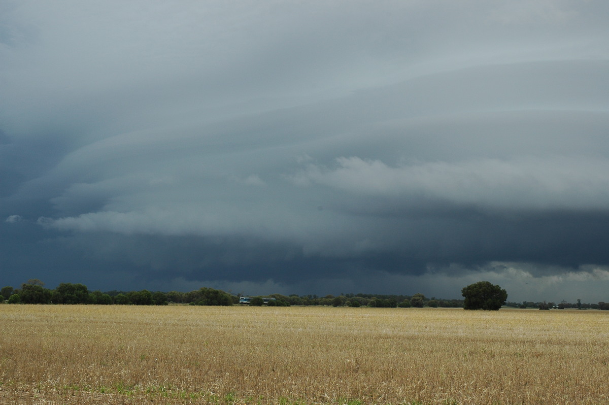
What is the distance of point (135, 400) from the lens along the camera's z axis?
11938 mm

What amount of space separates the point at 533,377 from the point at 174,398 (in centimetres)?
1155

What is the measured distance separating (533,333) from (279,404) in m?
30.1

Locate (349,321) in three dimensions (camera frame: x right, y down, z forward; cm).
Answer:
(461, 1217, 4738)

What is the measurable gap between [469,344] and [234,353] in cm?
1409

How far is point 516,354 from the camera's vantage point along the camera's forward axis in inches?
872

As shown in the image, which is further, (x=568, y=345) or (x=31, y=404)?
(x=568, y=345)

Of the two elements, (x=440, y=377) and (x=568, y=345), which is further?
(x=568, y=345)

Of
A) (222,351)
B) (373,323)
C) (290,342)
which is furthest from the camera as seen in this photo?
(373,323)

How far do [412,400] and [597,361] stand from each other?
42.7 feet

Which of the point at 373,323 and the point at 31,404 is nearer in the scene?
the point at 31,404

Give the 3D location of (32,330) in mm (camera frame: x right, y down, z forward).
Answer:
(-17502, 8220, 29703)

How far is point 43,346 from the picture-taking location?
65.0 feet

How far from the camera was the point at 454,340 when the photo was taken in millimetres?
28141

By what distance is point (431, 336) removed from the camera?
99.9ft

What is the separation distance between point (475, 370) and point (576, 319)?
186 feet

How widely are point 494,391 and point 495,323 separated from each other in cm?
4130

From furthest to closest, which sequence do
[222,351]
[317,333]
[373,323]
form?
[373,323] → [317,333] → [222,351]

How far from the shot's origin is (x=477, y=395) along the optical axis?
42.5 feet

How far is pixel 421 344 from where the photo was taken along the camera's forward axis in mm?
25016

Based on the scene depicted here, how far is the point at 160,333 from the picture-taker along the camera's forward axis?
2908cm

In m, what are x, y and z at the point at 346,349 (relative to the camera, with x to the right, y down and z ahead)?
(2.02, 7.02, 21.97)

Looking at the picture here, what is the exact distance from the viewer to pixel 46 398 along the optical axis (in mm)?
12242
